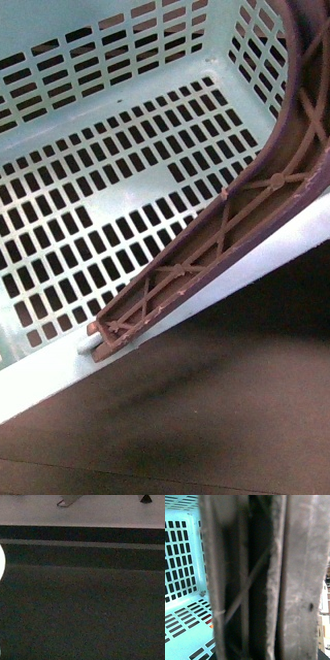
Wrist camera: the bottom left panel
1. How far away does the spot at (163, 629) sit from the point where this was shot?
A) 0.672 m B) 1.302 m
A) 0.672 m
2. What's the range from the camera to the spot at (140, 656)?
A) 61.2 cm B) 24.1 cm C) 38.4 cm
A) 61.2 cm
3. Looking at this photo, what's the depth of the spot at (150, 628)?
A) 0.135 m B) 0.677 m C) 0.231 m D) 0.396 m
B) 0.677 m
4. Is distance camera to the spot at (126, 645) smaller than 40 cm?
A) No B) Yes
A) No
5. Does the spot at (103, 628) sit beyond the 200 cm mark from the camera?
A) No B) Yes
A) No
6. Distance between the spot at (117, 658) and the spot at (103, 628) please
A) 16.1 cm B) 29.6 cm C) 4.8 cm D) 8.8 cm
D) 8.8 cm
